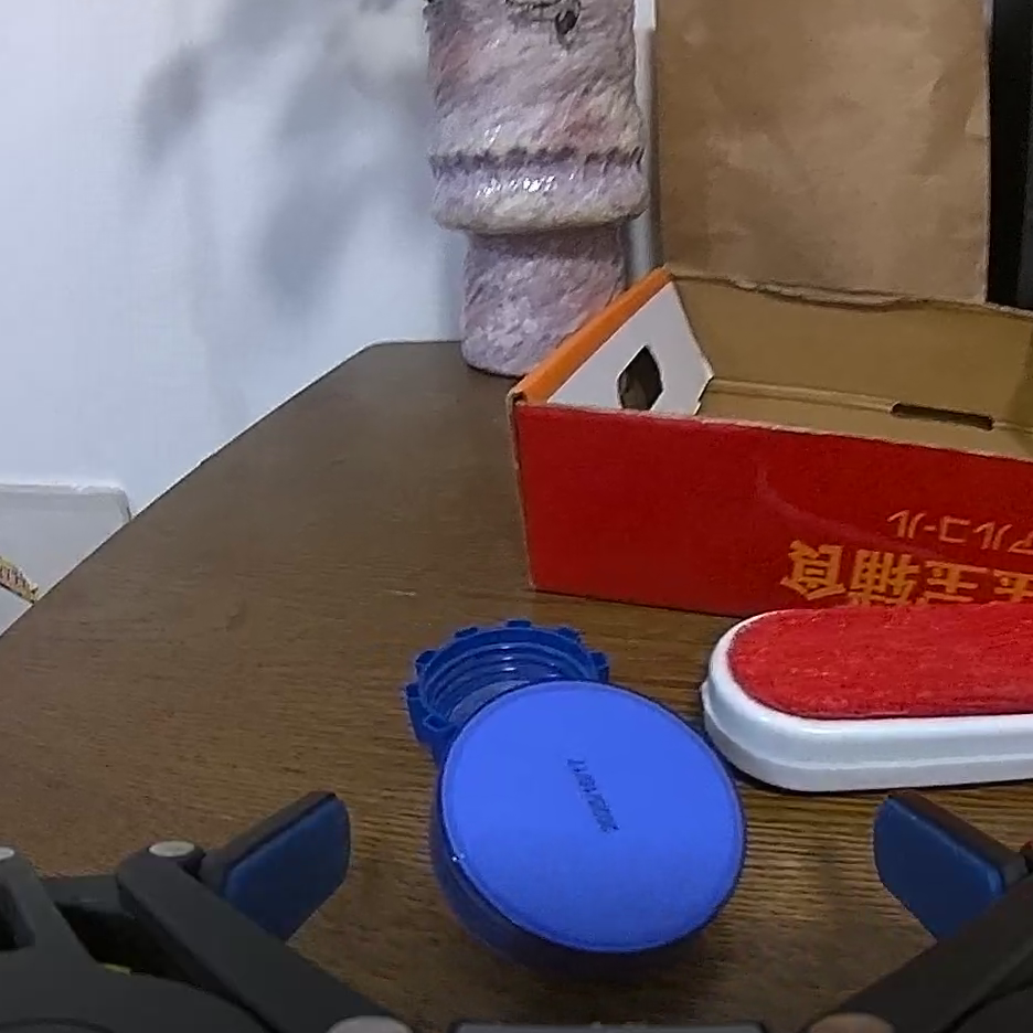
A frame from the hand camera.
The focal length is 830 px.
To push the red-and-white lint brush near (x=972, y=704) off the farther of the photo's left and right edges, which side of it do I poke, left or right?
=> Right.
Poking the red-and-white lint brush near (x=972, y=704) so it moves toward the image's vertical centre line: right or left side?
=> Right.
